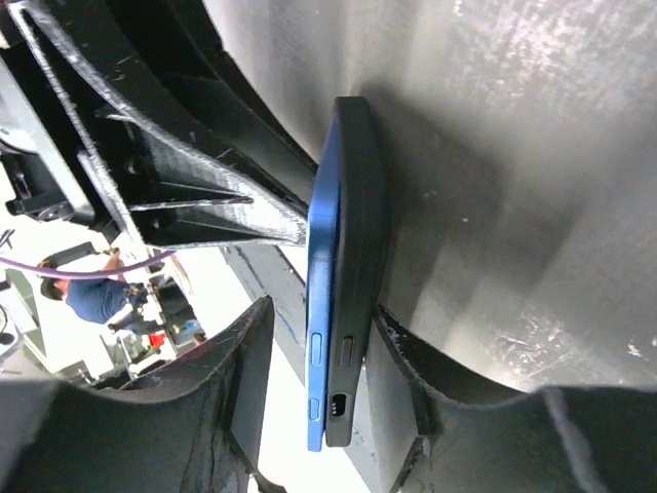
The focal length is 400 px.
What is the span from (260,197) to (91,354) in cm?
385.2

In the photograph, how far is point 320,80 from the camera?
0.167 m

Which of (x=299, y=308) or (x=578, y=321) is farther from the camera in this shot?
(x=299, y=308)

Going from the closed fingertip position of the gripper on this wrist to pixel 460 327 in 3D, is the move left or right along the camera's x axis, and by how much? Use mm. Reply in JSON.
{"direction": "right", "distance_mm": 52}

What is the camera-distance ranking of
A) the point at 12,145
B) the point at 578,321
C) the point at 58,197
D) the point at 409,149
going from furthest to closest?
the point at 58,197, the point at 12,145, the point at 409,149, the point at 578,321

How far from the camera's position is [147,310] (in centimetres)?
278.3

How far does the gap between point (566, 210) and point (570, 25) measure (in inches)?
1.60

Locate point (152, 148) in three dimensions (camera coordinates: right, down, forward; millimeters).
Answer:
(-66, -38, 151)

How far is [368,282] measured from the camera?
11.3 centimetres

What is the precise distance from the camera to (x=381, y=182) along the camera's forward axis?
4.35 inches

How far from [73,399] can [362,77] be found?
0.137 m

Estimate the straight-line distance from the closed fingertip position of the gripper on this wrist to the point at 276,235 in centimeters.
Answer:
4.0

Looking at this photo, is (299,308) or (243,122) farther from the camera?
(299,308)

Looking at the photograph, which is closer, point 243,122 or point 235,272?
point 243,122

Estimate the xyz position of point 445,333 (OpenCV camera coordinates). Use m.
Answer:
(0.046, 0.033, 0.157)

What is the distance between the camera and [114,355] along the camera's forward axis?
11.184 feet

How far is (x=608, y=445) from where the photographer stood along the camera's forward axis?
0.104 feet

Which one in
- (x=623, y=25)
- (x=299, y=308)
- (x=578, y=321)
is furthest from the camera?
(x=299, y=308)

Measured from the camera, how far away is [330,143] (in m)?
0.131

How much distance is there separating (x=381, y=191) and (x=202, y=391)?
0.222ft

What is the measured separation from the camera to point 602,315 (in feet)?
0.325

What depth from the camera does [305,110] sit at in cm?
18.7

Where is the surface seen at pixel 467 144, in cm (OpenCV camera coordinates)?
(4.0, -3.0, 11.6)

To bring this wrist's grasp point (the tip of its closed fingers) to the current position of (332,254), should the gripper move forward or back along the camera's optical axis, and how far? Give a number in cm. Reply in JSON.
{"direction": "back", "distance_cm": 4.0}

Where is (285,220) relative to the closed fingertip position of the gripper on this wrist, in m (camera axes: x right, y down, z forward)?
(-0.014, -0.032, 0.015)

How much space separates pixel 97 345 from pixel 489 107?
12.744 feet

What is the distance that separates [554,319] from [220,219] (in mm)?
130
